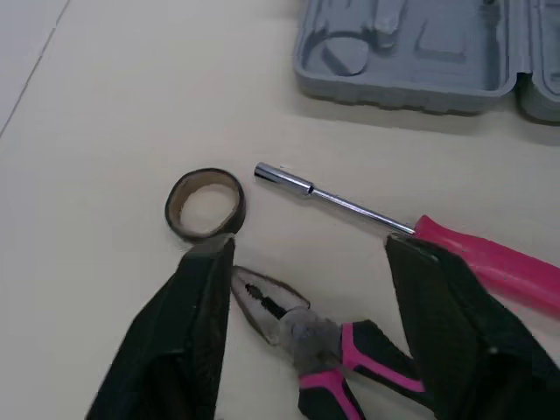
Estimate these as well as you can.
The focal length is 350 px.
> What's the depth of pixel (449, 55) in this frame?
Approximately 19.2 centimetres.
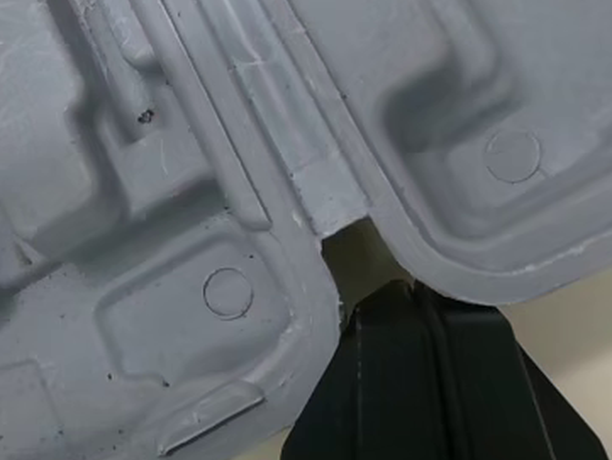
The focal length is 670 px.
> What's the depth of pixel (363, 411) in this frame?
Approximately 6.5 centimetres.
